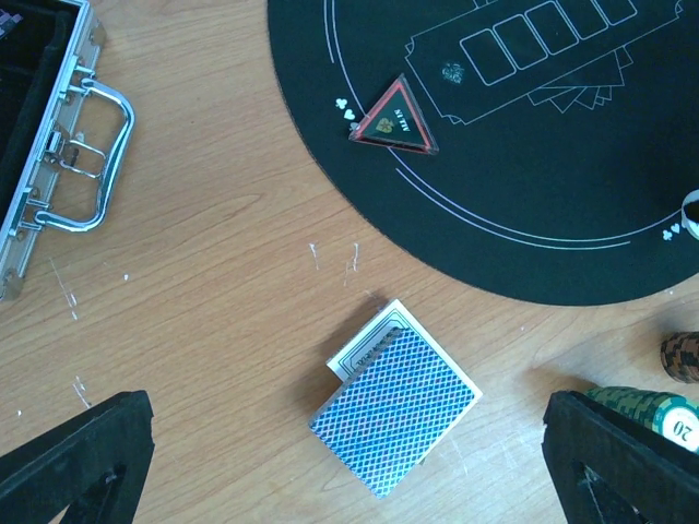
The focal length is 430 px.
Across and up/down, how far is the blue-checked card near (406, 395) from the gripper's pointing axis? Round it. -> 4 cm to the right, 12 cm down
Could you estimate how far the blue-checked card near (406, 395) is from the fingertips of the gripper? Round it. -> 18 cm
